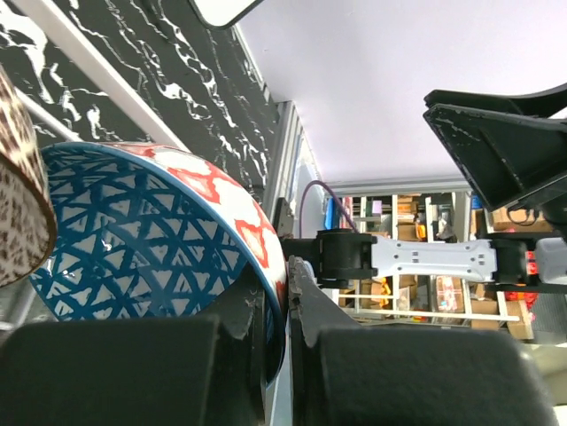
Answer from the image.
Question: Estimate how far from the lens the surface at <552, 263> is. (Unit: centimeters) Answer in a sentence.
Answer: The depth is 46.1 cm.

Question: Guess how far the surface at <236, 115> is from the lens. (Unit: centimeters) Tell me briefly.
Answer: Maybe 45.9 cm.

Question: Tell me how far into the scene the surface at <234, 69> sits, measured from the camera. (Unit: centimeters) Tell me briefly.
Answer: Roughly 45.4 cm.

